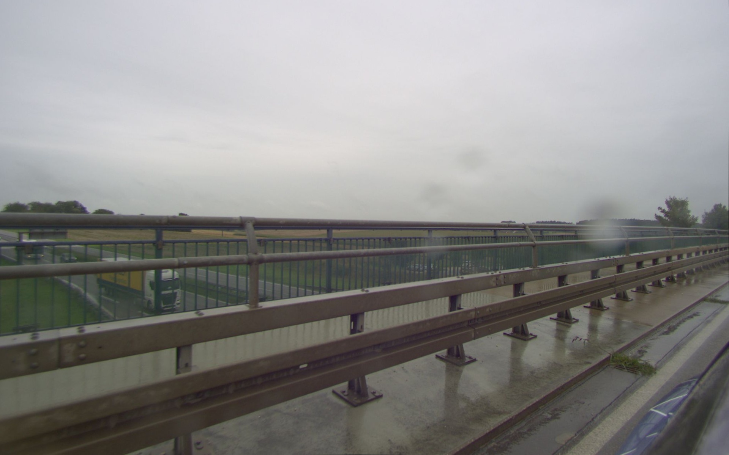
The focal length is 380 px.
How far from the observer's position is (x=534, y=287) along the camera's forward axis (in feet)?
25.7

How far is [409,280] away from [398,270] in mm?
378

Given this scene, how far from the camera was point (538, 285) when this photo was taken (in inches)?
321

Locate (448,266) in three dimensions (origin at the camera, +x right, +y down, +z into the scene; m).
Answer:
(1.88, 0.89, 7.94)

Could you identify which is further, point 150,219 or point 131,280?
point 131,280

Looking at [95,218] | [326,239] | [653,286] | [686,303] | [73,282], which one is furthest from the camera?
[653,286]

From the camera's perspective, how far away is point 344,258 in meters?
6.13

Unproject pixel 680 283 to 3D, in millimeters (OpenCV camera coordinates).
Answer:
(8019, 1454, 9403)

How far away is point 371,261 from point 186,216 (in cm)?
449

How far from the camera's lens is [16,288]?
3.64 meters

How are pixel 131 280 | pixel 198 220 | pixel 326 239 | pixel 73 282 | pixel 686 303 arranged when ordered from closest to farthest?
pixel 198 220 < pixel 73 282 < pixel 131 280 < pixel 326 239 < pixel 686 303

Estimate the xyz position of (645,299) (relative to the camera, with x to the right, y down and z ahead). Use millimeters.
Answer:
(5344, 1379, 7045)

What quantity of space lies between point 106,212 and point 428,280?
619 cm

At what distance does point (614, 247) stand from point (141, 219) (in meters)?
16.5

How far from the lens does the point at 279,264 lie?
5.41 meters

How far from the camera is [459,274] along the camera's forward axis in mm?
8123

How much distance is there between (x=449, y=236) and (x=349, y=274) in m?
2.76

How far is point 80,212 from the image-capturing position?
2.01m

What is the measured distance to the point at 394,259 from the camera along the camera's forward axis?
271 inches

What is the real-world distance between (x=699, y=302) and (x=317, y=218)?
8198mm

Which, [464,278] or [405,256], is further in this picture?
[464,278]

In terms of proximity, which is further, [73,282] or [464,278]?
[464,278]

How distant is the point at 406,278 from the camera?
716 cm
